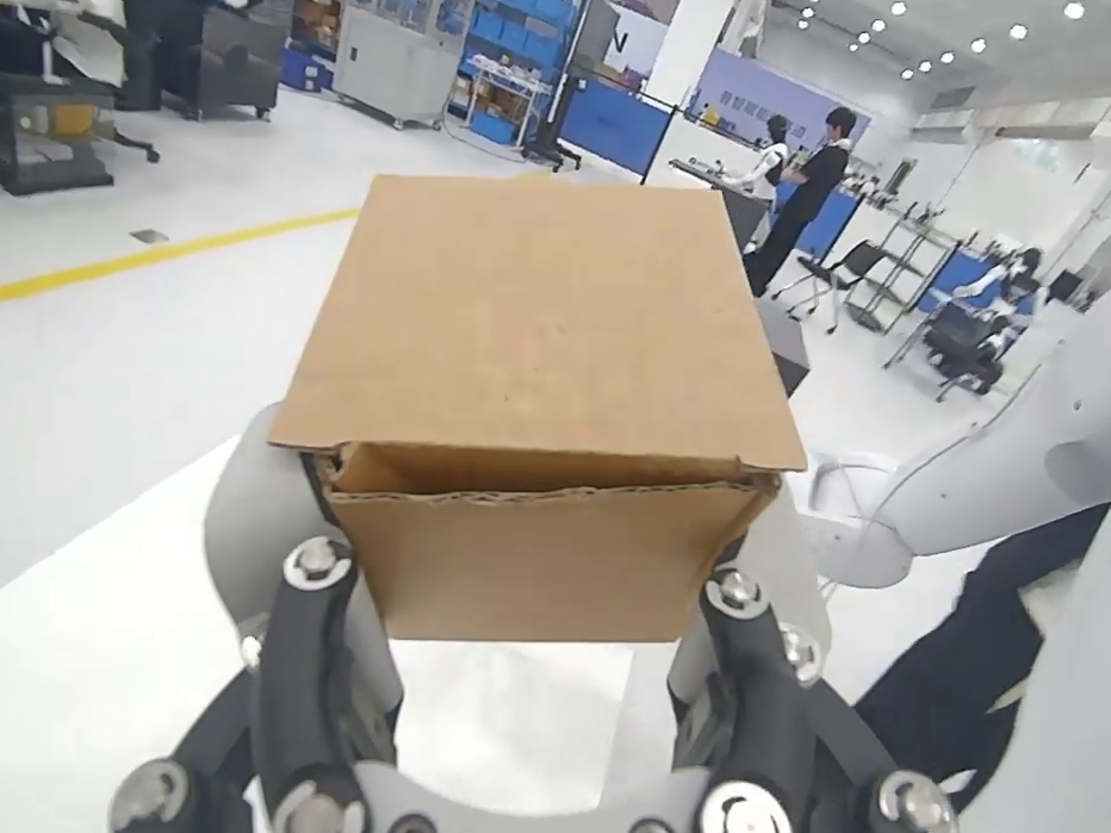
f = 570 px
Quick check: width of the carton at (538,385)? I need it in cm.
8.4 centimetres
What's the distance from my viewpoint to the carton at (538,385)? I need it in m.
0.096 metres
